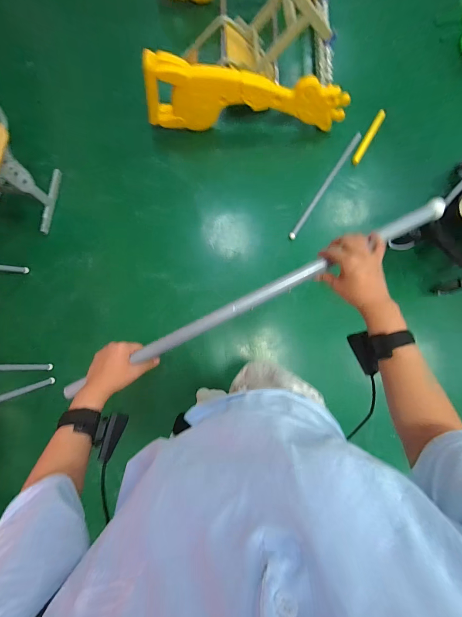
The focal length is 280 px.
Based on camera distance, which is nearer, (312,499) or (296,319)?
(312,499)

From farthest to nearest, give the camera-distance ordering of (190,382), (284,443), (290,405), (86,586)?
(190,382) → (290,405) → (284,443) → (86,586)

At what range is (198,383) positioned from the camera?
54.10 inches

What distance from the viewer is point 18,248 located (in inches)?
58.71

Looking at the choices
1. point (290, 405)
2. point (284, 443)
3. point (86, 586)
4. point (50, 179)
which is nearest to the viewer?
point (86, 586)

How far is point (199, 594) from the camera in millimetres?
165

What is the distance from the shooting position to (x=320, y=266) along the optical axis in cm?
48.4

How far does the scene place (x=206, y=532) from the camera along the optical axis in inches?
7.67

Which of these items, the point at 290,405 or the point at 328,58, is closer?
the point at 290,405

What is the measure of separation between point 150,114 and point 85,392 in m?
1.531

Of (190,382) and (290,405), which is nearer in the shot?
(290,405)

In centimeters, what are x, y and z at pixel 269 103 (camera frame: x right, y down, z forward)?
(20.0, -106.1, 145.5)

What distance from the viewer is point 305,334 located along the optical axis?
1.355 meters

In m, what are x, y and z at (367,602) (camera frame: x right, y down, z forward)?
(0.074, 0.158, 0.151)

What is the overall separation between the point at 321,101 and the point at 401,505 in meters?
1.820

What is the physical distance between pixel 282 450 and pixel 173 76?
1.642 metres

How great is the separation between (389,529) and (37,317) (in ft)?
5.851

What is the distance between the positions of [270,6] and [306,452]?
2171 mm

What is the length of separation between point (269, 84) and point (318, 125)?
1.296 ft

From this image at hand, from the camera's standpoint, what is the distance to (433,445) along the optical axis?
0.299 meters

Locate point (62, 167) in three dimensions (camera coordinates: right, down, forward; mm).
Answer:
(-947, -788, 1573)

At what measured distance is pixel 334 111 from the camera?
5.096ft

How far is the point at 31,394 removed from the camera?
151.6 cm
